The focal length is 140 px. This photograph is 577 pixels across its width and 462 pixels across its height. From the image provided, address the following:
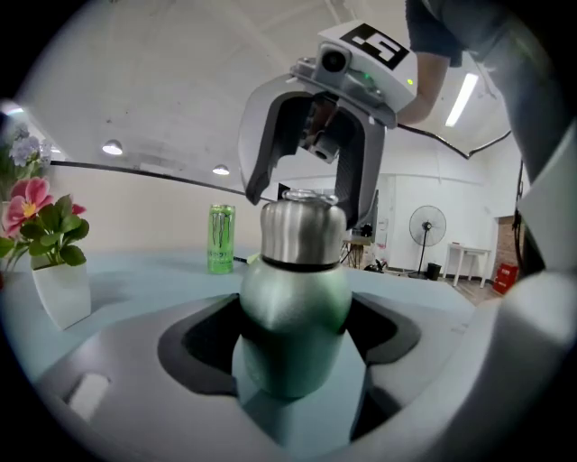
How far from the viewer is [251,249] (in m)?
0.546

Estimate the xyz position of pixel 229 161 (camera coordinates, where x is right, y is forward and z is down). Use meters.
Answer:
(-2.431, 4.955, -2.801)

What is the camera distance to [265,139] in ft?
0.228

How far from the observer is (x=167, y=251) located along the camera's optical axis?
34.1cm

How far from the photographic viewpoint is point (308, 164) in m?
3.586

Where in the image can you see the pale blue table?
[134, 271]

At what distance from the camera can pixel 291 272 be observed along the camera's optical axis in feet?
0.251

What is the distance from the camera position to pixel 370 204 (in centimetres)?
7.8

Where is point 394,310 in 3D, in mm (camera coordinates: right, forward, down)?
(67, 66, 52)

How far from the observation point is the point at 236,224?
64.7 cm

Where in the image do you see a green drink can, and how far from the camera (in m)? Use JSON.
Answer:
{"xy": [219, 236], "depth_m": 0.250}

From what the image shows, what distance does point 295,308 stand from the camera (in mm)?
72

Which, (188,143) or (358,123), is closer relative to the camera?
(358,123)

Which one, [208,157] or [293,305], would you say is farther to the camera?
[208,157]

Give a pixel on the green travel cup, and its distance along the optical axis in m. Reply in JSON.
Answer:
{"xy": [294, 311], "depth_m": 0.072}

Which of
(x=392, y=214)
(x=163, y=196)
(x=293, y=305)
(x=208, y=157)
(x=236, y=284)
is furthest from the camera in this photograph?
(x=208, y=157)

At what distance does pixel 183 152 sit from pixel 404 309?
6.354 m

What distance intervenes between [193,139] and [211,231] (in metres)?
5.264

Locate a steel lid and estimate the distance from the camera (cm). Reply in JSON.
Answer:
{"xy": [301, 233], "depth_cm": 7.6}

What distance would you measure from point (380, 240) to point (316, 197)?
4.001 m

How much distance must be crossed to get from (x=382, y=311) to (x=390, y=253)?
353.7 cm

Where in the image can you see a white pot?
(62,290)
